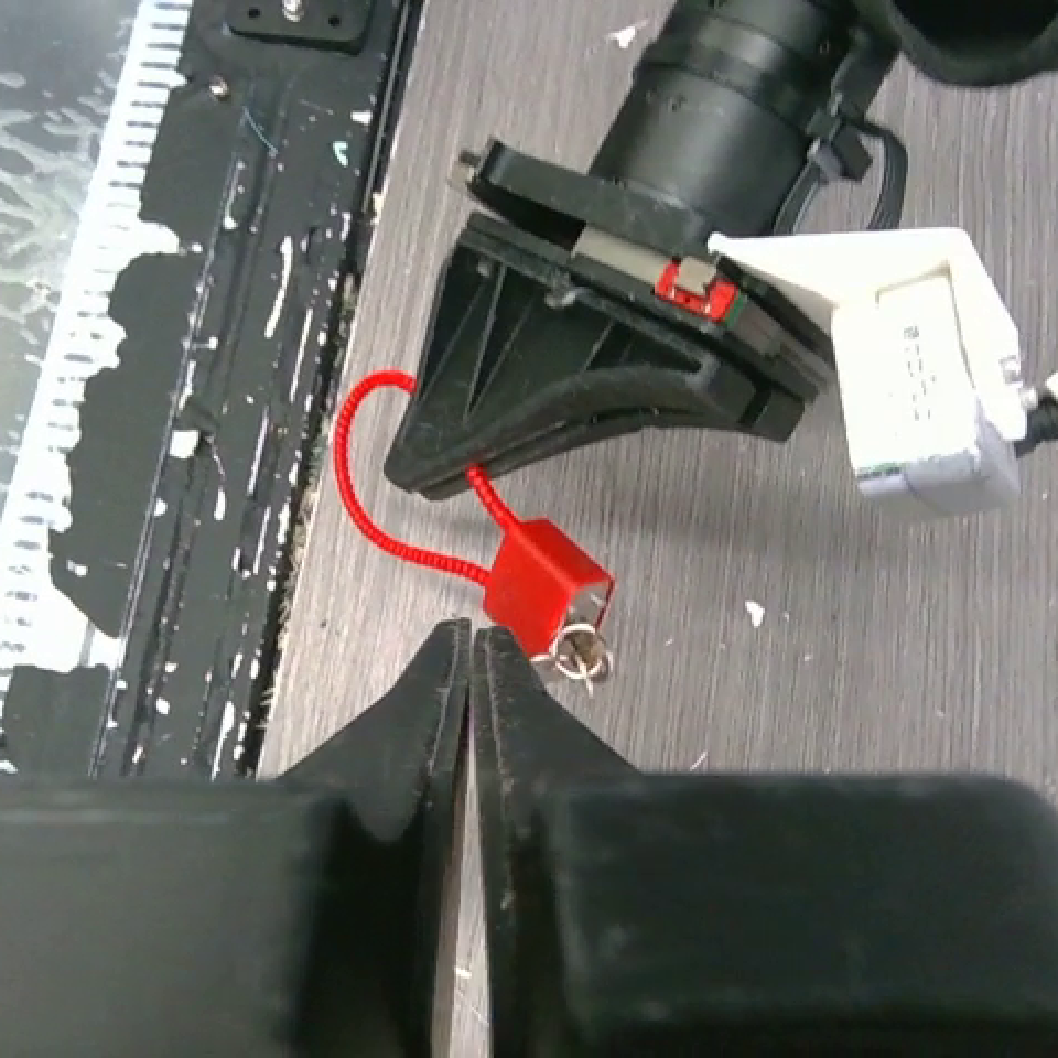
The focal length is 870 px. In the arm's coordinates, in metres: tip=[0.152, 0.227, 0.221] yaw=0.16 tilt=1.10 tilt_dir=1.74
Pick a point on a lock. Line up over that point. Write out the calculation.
Lock: at (547, 587)
Going straight down, the gripper lands at: (486, 697)
Gap right in the image ~ 0.018 m
Gap up in the image ~ 0.023 m
Image right, in the arm's axes = (cos(yaw), sin(yaw)) = (cos(0.16), sin(0.16)) = (0.987, 0.159)
Image up, in the arm's axes = (-sin(yaw), cos(yaw)) = (-0.159, 0.987)
Move = gap right * image right + gap up * image up = 0.018 * (0.987, 0.159) + 0.023 * (-0.159, 0.987) = (0.014, 0.026) m
Goal = tip + move = (0.152, 0.227) + (0.014, 0.026) = (0.166, 0.253) m
Distance to move = sqrt(0.014**2 + 0.026**2) = 0.030 m
Lined up already (within 0.02 m)? 0.030 >= 0.02, so no
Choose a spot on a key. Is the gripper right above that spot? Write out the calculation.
Key: at (580, 651)
Going straight down, the gripper lands at: (486, 697)
Gap right in the image ~ 0.027 m
Gap up in the image ~ 0.007 m
Image right, in the arm's axes = (cos(yaw), sin(yaw)) = (cos(0.16), sin(0.16)) = (0.987, 0.159)
Image up, in the arm's axes = (-sin(yaw), cos(yaw)) = (-0.159, 0.987)
Move = gap right * image right + gap up * image up = 0.027 * (0.987, 0.159) + 0.007 * (-0.159, 0.987) = (0.026, 0.011) m
Goal = tip + move = (0.152, 0.227) + (0.026, 0.011) = (0.178, 0.238) m
Distance to move = sqrt(0.026**2 + 0.011**2) = 0.028 m
Lined up (within 0.02 m)? 0.028 >= 0.02, so no
